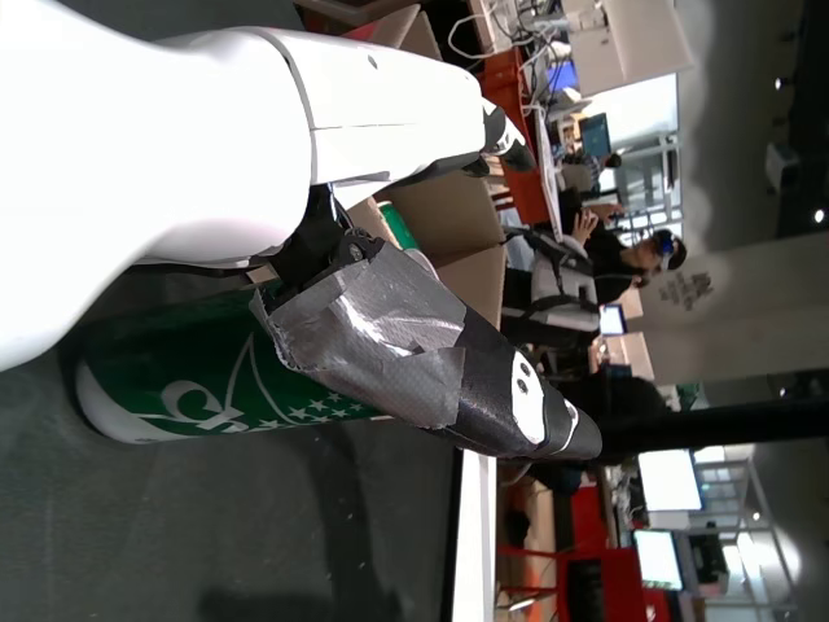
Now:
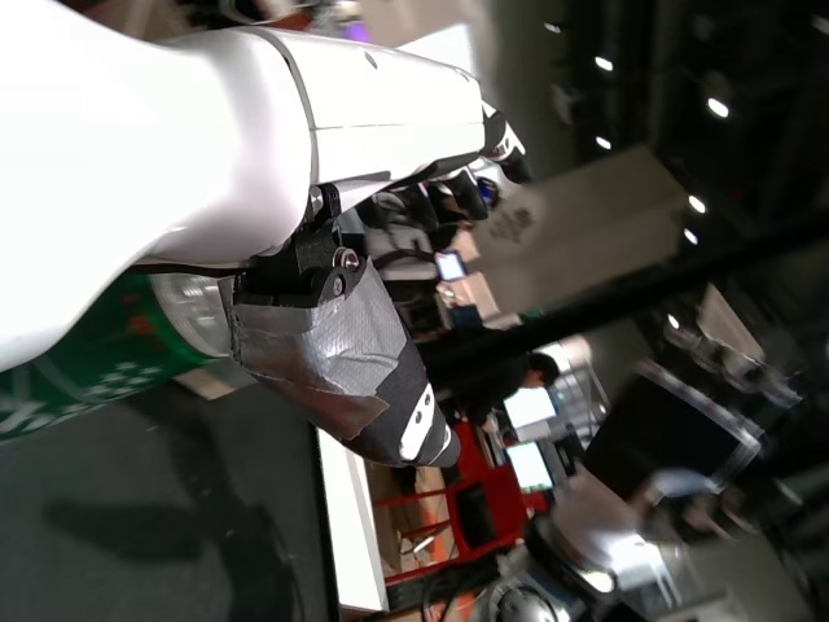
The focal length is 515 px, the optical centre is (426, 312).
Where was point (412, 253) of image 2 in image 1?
[577, 300]
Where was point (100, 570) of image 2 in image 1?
[244, 580]
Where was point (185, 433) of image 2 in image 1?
[343, 451]
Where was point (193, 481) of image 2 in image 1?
[340, 503]
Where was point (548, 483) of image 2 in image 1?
[676, 585]
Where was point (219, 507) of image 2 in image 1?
[357, 536]
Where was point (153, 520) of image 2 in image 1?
[298, 537]
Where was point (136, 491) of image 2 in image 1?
[290, 503]
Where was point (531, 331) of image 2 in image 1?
[717, 420]
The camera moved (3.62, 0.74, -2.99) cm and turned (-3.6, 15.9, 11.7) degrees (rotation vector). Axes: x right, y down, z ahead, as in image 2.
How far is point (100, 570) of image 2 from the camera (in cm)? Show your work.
Same point in image 1: (244, 580)
Lens distortion: small
With the camera's turn undone = (244, 580) rotated by (3.6, -15.9, -11.7) degrees = (138, 622)
Shift in y = 622 - 570 = 52 px
Pixels from centre = 622 - 312 = 310 px
Depth = (focal length * move down - pixels from centre * move ahead) / shift = (515 * 0.74 - 310 * (-2.99)) / 52 = (381.1 - (-926.9)) / 52 = 1308 / 52 = 25.2 cm
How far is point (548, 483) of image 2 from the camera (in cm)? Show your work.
Same point in image 1: (676, 585)
Lens distortion: small
With the camera's turn undone = (676, 585) rotated by (3.6, -15.9, -11.7) degrees = (553, 486)
Shift in x = 553 - 548 = 5 px, too small to triangulate
Estimated depth: about 303.2 cm
